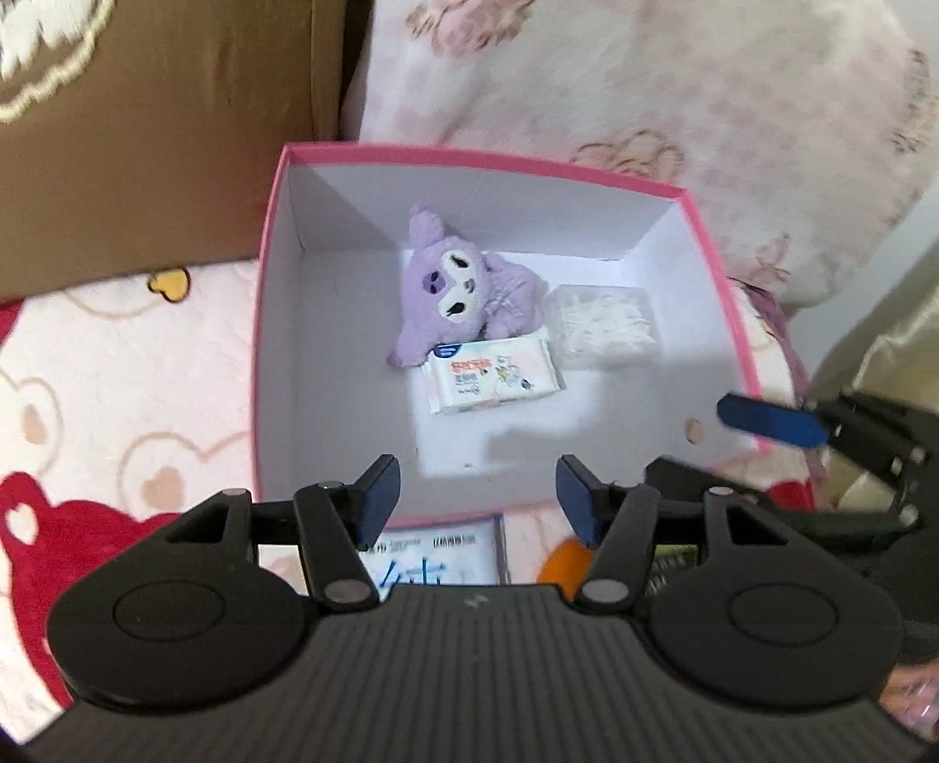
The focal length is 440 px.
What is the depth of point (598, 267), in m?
0.369
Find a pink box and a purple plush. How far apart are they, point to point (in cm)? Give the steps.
Pink box: at (330, 406), depth ≈ 27.5 cm
Purple plush: at (461, 292), depth ≈ 28.4 cm
Offset in the image plane ≈ 11.3 cm
Depth offset = 28.4 - 27.5 = 0.9 cm
Straight-line distance = √(offset in the image plane² + depth offset²) = √(11.3² + 0.9²) = 11.3 cm
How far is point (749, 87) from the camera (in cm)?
21.7
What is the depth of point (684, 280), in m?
0.301
